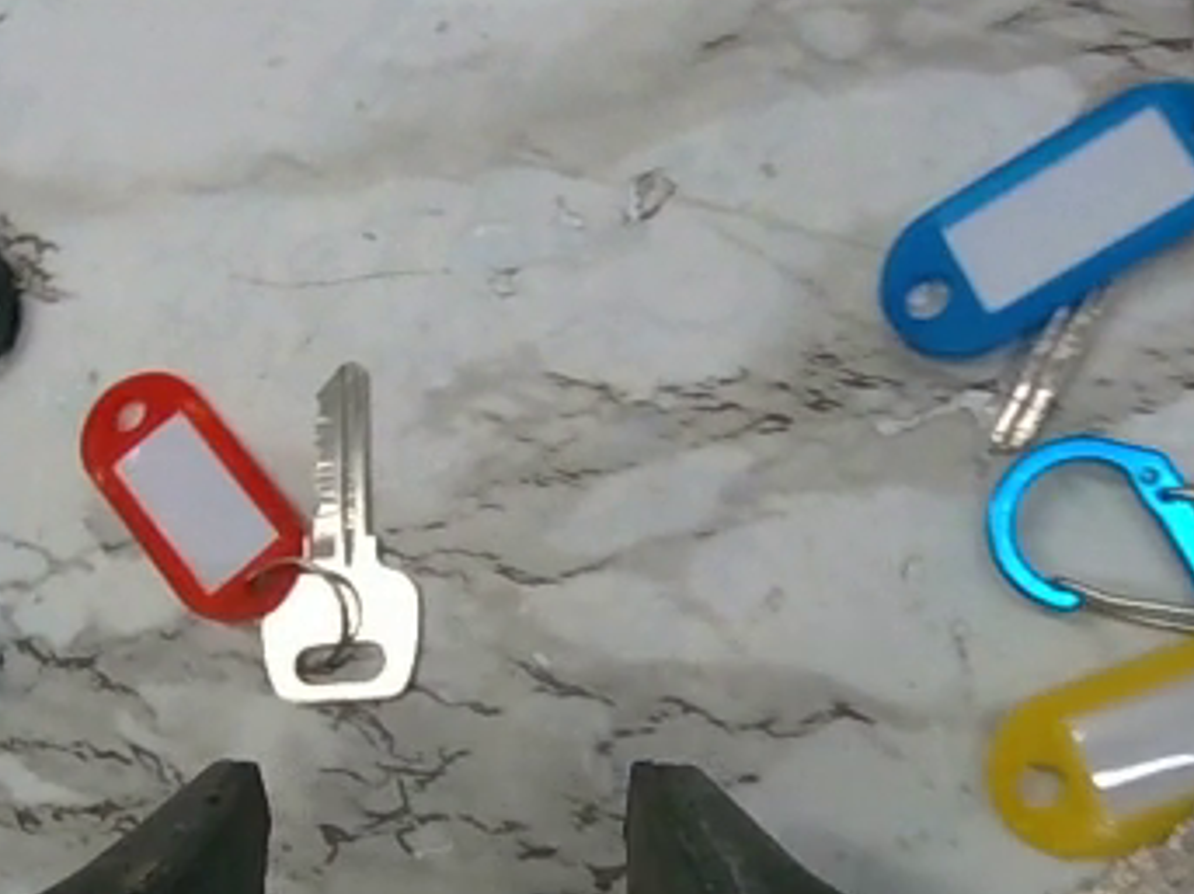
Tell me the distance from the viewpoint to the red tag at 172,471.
8.6 in
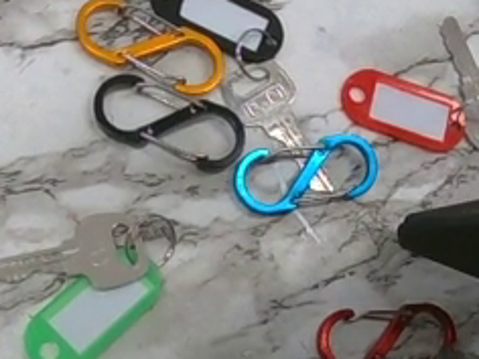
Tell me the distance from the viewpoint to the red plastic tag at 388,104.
11.4 in
